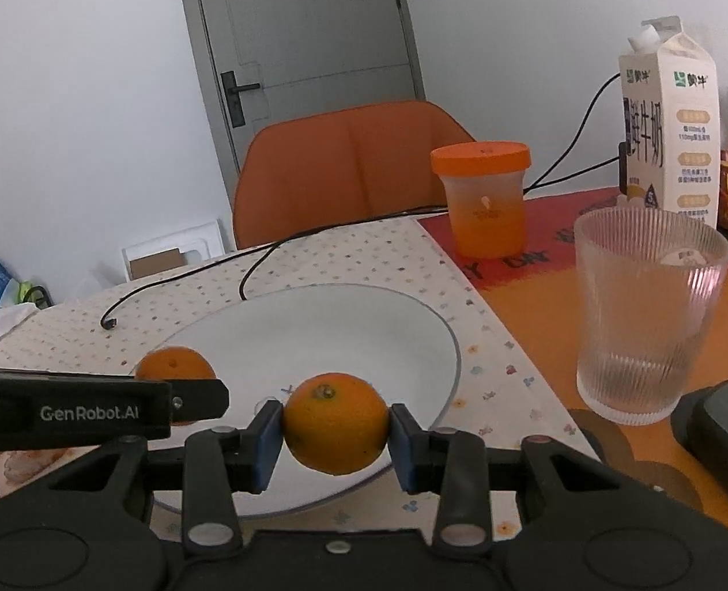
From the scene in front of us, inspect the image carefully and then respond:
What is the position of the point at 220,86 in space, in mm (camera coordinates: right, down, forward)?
(-547, -821, 1471)

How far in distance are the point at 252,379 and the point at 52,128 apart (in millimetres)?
1811

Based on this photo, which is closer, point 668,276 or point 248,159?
point 668,276

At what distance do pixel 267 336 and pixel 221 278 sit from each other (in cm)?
21.4

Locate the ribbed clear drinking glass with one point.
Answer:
(644, 320)

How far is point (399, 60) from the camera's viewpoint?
1.572m

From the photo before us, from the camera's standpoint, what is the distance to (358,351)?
28.1 cm

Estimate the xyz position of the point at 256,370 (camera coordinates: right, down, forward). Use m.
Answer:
(-0.073, 0.051, 0.283)

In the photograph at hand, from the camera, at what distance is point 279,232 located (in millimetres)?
708

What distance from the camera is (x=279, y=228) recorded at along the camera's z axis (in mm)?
709

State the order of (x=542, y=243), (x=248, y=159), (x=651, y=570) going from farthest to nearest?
(x=248, y=159), (x=542, y=243), (x=651, y=570)

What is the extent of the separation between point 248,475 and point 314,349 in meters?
0.206

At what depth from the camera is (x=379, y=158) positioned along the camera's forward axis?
766 millimetres

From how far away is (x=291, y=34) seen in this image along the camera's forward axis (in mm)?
1448

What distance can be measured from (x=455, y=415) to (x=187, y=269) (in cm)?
44.5

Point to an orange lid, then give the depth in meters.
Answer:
[482,159], 0.362 meters

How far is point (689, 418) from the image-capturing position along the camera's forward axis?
0.580 ft

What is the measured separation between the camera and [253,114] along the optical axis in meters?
1.545

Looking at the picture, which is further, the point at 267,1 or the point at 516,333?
the point at 267,1

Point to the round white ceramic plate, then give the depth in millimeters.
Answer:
(384, 320), 281 millimeters

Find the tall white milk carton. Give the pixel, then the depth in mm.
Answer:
(670, 130), 257 mm
